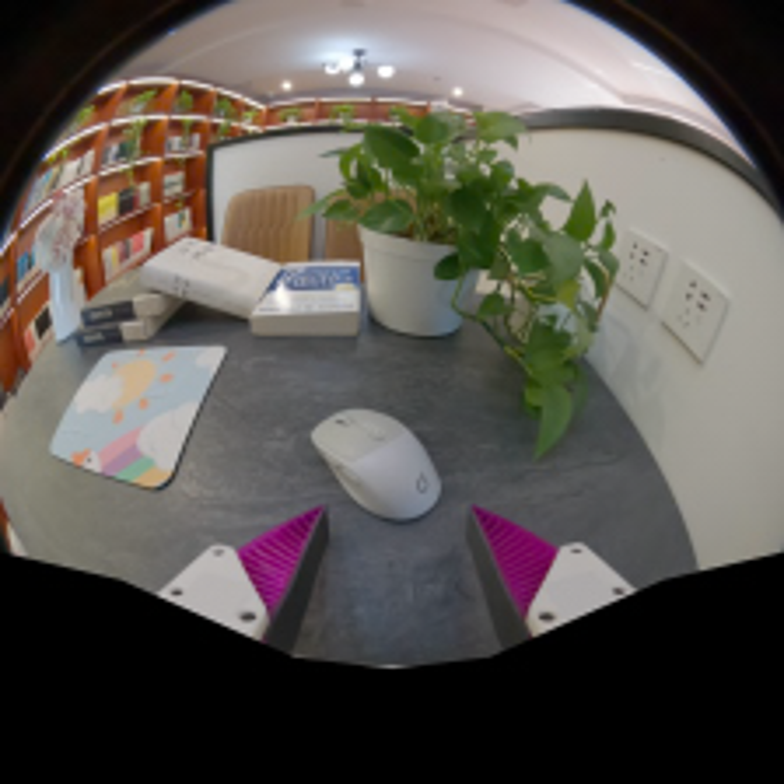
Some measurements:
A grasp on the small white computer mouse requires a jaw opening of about 6.1 cm.
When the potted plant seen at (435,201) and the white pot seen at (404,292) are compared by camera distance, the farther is the white pot.
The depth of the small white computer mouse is 19.7 cm.
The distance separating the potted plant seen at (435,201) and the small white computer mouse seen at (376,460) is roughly 23.0 cm.
